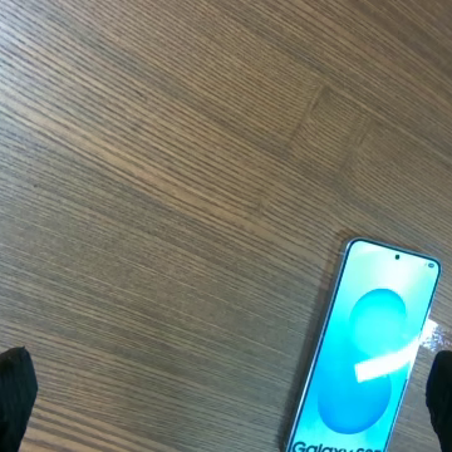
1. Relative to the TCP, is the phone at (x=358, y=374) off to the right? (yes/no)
yes
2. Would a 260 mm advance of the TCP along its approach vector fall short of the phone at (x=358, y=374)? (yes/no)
no
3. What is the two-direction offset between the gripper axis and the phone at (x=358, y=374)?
right 75 mm, down 120 mm
